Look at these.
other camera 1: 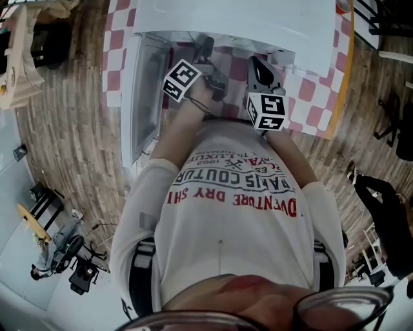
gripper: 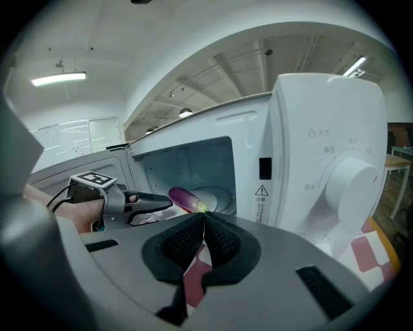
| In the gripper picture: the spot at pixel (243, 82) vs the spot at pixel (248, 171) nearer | the spot at pixel (248, 171) |
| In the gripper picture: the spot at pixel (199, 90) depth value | 361.7 cm |
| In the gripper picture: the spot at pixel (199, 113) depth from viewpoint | 10.6 cm |
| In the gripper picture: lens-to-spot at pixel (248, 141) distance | 8.9 cm |
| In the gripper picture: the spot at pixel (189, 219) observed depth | 8.7 cm |
